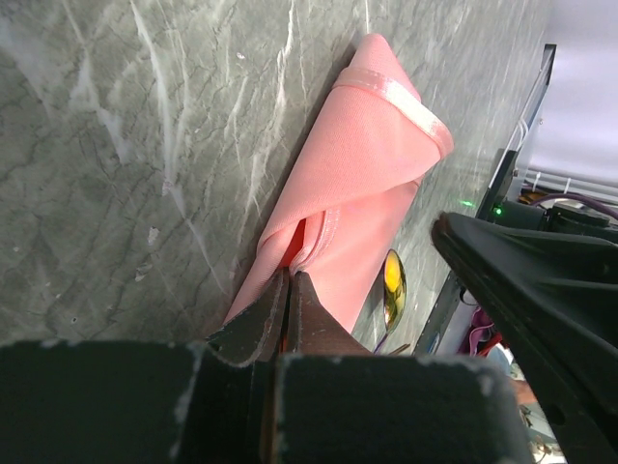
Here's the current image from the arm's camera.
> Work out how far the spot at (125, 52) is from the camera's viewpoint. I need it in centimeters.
8.2 centimeters
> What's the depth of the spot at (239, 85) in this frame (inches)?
4.3 inches
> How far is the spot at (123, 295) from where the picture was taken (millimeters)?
100 millimeters
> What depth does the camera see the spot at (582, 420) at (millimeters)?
129 millimeters
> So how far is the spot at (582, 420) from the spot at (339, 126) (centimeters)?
13.2 centimeters
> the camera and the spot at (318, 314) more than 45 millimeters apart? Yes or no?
yes
